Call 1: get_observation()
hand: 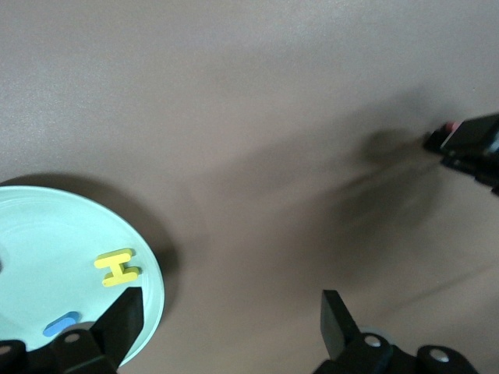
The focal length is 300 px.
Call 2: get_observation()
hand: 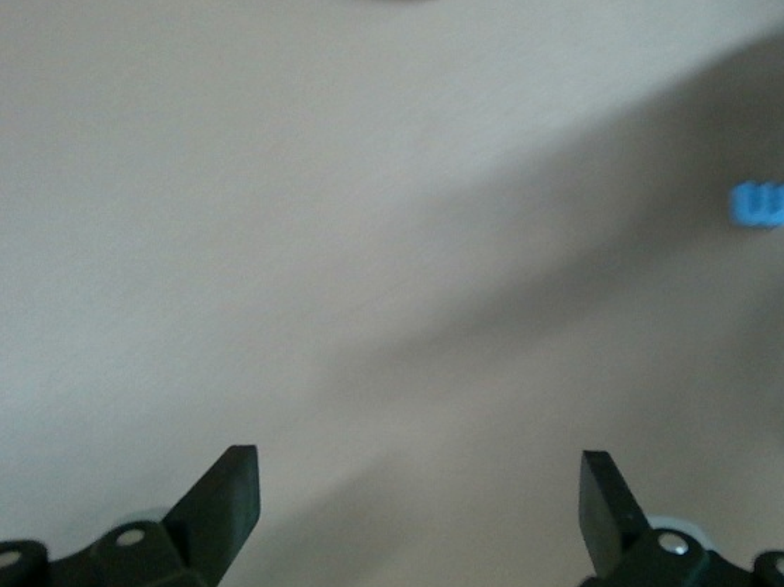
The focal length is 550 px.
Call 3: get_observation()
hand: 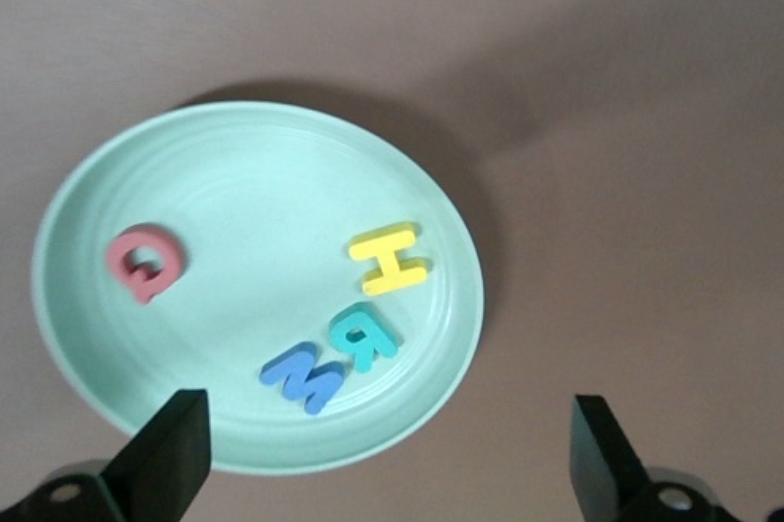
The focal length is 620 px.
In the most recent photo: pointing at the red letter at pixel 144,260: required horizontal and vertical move 12.4 centimeters to the left; 2.0 centimeters up
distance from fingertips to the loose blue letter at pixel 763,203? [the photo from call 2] 26.7 centimeters
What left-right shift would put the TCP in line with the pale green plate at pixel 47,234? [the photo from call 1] 16.4 centimeters to the left
